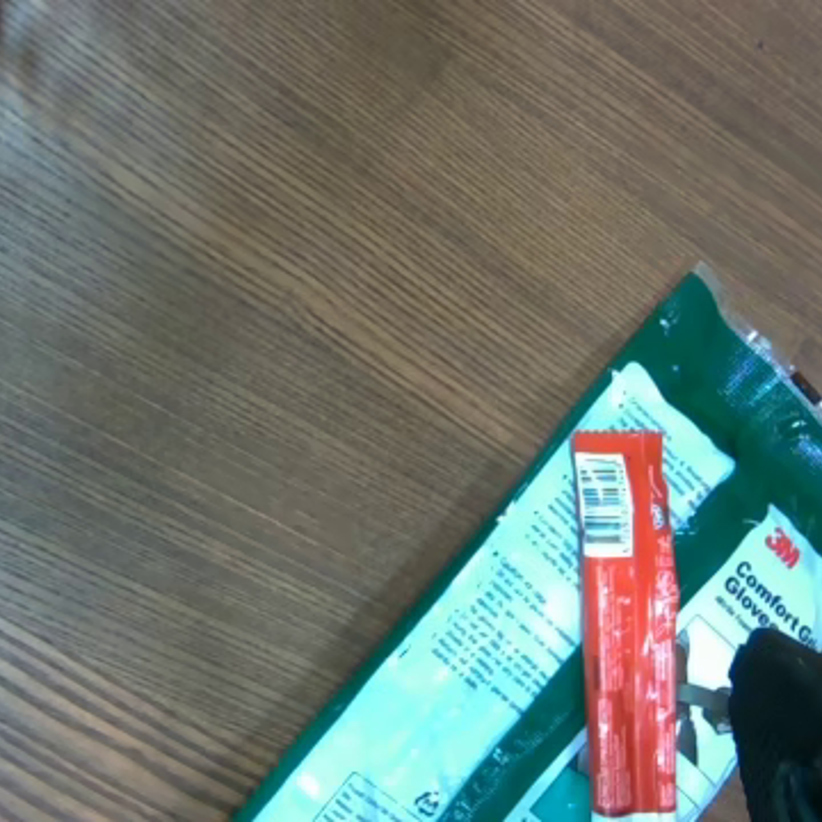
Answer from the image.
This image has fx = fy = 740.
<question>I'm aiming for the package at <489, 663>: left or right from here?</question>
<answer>right</answer>
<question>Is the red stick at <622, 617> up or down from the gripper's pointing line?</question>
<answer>down</answer>
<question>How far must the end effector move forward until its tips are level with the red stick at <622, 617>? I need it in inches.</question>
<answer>4.2 in</answer>
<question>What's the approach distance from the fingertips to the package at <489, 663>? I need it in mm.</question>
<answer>105 mm</answer>
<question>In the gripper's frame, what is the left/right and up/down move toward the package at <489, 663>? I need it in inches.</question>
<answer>1.7 in to the right, 4.0 in down</answer>
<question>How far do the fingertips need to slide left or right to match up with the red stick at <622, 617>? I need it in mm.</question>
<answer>83 mm to the right</answer>
